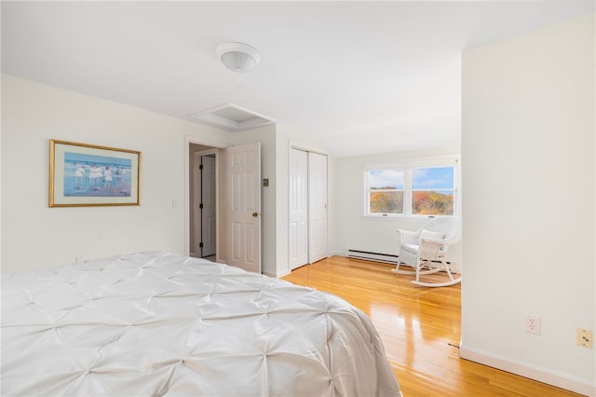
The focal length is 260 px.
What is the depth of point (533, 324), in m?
1.713
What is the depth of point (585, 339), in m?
1.570
